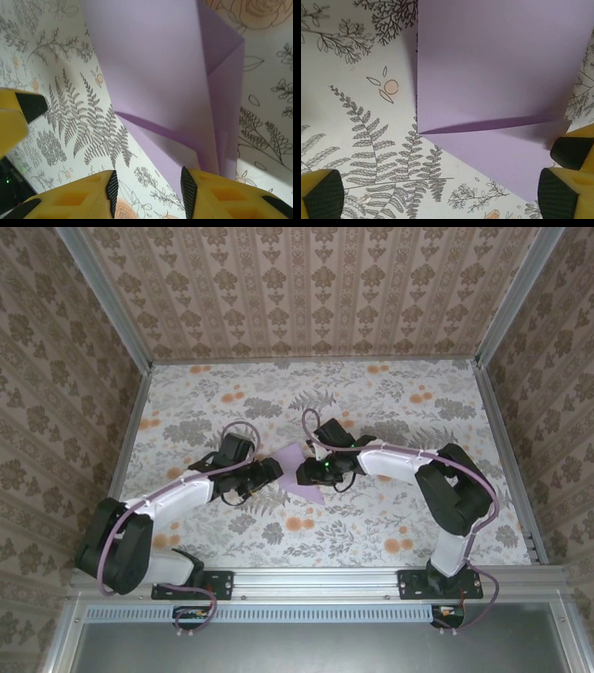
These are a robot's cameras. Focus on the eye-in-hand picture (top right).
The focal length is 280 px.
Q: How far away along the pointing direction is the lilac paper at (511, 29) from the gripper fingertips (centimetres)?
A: about 6.8 centimetres
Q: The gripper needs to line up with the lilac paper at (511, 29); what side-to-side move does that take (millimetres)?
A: right 37 millimetres
